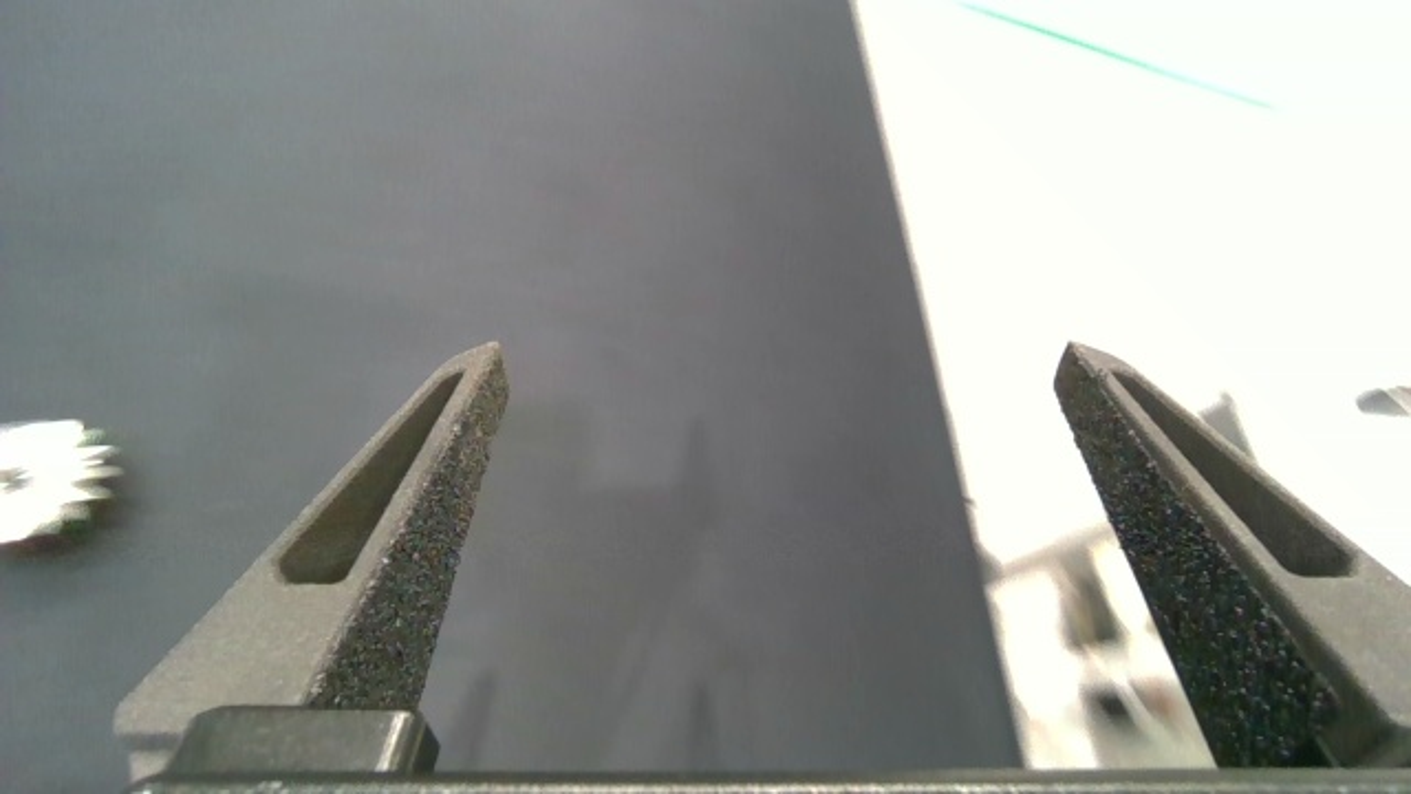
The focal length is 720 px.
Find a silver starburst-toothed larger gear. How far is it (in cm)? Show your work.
Location: (56, 453)
Endpoints: (59, 422), (59, 532)
Size in pixels = 532 - 422 = 110 px
True size: about 4.5 cm
Depth = focal length * true size / size in pixels = 720 * 4.5 / 110 = 29.5 cm
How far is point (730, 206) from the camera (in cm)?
49.8
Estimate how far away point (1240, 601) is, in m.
0.08
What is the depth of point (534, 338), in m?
0.41
